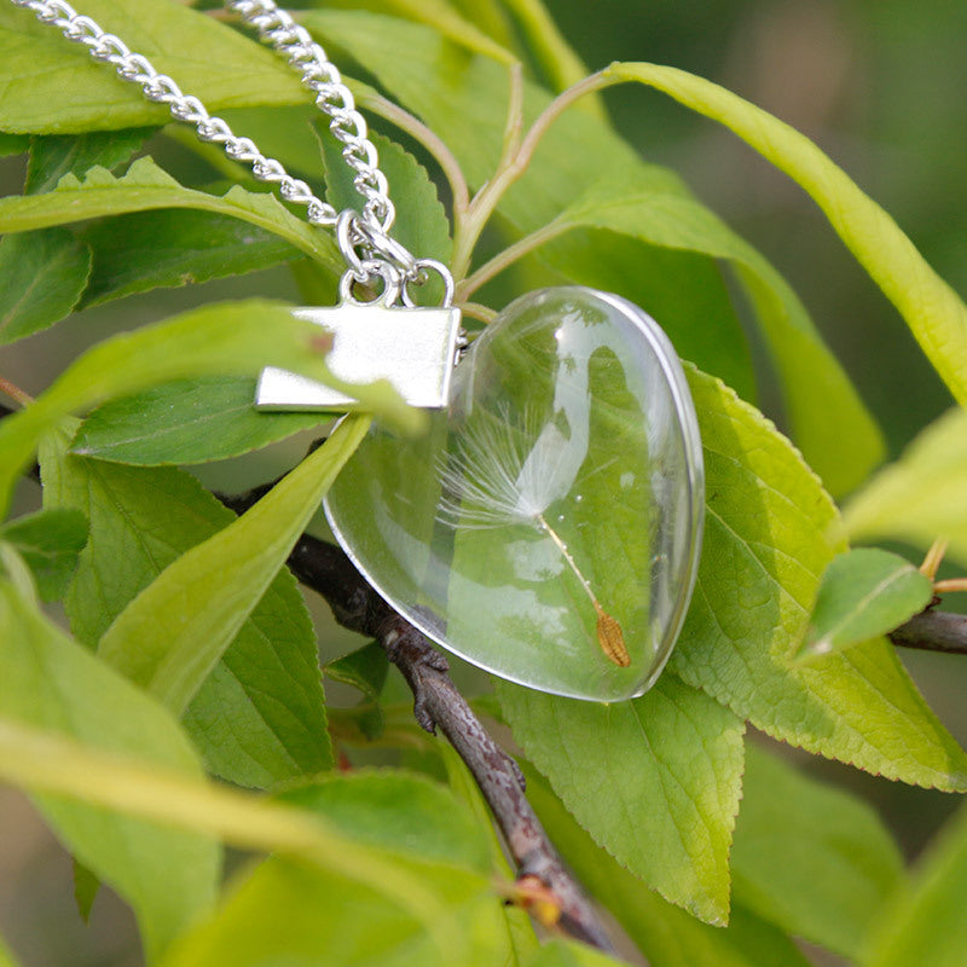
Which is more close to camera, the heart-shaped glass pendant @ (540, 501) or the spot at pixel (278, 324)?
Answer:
the spot at pixel (278, 324)
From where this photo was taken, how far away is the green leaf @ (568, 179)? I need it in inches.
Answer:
5 inches
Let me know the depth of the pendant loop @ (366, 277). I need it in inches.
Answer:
4 inches
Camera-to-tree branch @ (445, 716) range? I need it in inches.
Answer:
4 inches
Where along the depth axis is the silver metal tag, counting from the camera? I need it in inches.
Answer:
4 inches
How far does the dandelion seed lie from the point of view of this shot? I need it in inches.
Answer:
4 inches
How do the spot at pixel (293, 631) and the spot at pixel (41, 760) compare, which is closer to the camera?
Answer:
the spot at pixel (41, 760)
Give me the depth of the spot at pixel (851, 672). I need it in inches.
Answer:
4 inches
